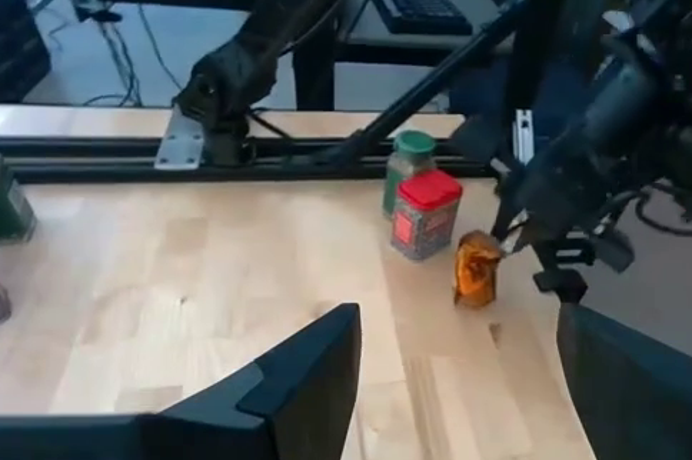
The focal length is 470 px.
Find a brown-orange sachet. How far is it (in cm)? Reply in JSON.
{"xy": [478, 267], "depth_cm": 44.6}
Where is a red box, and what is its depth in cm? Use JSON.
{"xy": [425, 215], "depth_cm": 47.5}
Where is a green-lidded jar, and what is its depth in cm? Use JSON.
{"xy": [409, 153], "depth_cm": 49.5}
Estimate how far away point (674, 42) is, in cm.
30.6
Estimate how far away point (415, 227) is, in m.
0.486
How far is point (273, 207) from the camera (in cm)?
55.5
